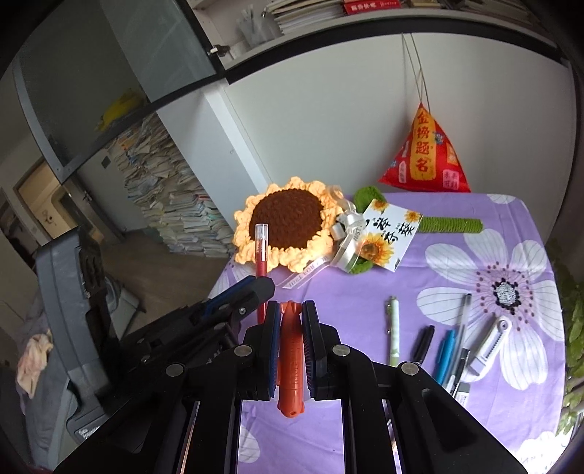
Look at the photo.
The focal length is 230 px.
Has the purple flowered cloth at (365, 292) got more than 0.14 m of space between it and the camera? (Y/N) Y.
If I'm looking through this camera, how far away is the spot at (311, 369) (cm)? Approximately 7.4 cm.
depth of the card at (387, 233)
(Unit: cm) Approximately 30.5 cm.
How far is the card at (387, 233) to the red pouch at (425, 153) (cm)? Approximately 23.0 cm.
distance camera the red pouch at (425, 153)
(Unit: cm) Approximately 36.9 cm.
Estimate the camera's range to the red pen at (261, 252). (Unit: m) Approximately 0.182 m.
